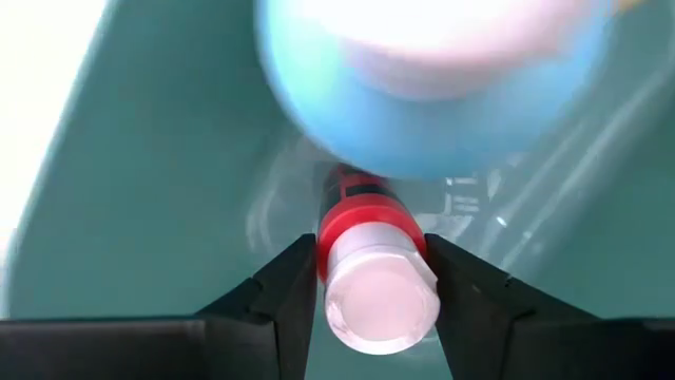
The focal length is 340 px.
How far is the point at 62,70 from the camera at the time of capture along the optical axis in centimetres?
20.6

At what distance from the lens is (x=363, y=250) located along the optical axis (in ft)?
0.253

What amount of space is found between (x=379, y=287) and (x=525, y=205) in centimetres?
13.8

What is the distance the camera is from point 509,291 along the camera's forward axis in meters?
0.067

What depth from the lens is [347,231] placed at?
9.2 cm

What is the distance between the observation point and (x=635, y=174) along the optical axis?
17.1 cm

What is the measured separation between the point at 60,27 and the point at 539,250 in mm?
304

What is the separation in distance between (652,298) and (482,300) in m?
0.181

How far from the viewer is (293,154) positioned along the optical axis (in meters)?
0.191

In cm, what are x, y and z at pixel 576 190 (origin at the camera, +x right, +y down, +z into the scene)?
(12.2, -0.1, 17.5)

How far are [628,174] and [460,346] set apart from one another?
0.514 feet

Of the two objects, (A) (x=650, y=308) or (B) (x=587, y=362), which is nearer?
(B) (x=587, y=362)

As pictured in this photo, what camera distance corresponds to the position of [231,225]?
182mm

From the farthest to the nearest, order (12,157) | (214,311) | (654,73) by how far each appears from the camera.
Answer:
(12,157) → (654,73) → (214,311)

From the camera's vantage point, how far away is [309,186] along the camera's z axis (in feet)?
0.634

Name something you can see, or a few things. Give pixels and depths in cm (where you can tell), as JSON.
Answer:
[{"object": "glossy teal bin", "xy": [159, 190]}, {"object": "pale blue bottle", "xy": [432, 84]}, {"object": "teal bin wall", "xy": [159, 212]}, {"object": "red bottle", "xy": [369, 226], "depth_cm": 9.0}]

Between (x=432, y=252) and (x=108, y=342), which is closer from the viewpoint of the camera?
(x=108, y=342)

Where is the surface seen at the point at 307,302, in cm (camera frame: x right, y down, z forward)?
(-0.8, 2.8, 8.7)
